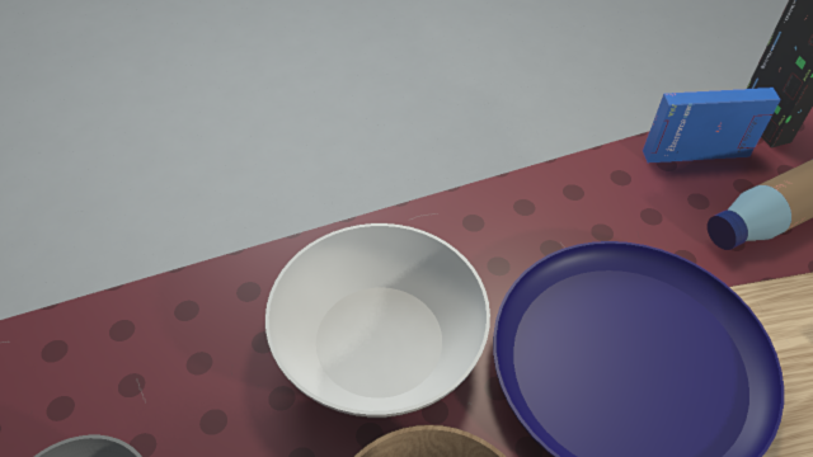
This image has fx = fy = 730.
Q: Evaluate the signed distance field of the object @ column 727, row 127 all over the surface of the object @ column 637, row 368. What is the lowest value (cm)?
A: 11.7
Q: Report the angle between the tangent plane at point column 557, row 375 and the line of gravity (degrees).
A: 90
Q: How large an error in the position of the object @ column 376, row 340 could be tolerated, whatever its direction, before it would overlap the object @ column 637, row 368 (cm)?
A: 1.3
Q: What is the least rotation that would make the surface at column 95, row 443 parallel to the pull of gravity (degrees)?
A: 8
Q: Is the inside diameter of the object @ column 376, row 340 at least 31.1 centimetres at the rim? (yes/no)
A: no
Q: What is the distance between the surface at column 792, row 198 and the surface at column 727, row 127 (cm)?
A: 8.9
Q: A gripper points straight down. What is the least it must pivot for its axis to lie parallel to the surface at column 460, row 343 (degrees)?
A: 42
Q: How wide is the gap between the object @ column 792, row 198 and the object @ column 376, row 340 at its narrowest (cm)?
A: 21.0
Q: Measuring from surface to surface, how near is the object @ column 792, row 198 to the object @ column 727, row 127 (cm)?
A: 4.2
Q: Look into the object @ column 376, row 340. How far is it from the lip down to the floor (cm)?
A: 4.1
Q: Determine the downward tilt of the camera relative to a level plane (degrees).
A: 51
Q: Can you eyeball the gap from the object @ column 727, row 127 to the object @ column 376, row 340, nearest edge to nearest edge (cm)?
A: 22.9
